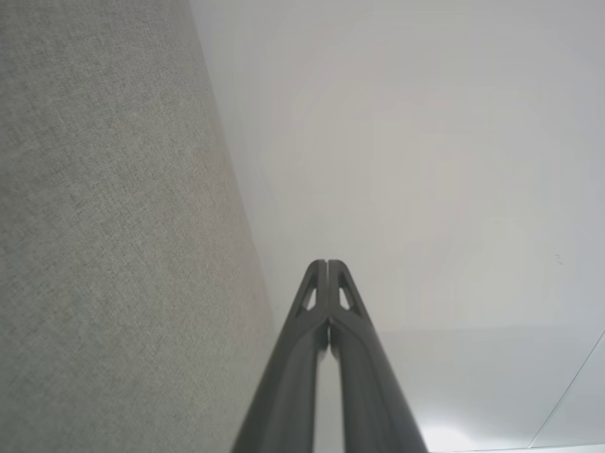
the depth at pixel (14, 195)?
138 millimeters.
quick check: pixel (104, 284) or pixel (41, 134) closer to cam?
Pixel (41, 134).
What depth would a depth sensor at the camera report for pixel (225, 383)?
325 millimeters.
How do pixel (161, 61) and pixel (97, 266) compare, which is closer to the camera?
Pixel (97, 266).
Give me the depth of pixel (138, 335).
204 millimeters.
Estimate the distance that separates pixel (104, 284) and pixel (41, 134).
82 millimeters.
